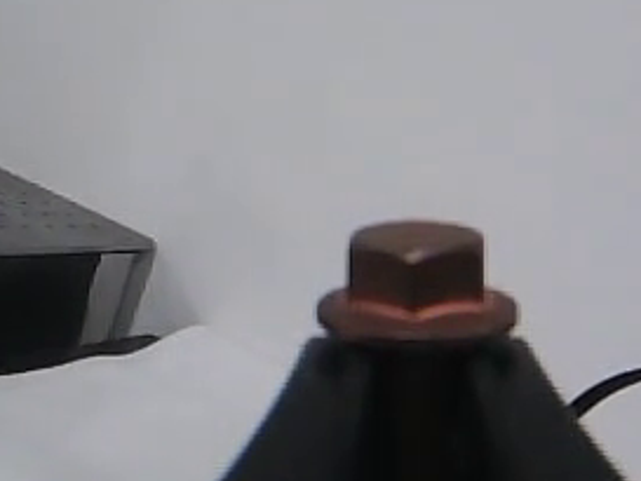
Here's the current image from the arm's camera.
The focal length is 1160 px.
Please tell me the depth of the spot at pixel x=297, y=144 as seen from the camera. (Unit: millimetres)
859 millimetres.

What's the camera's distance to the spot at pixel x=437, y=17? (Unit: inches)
31.7 inches.

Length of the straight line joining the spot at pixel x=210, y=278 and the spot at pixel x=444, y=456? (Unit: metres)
0.791 metres.

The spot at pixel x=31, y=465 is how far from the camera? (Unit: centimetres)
62.1 centimetres.

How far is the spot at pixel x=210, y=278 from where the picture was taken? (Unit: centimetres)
89.7 centimetres.

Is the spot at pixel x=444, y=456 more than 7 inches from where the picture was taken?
No.

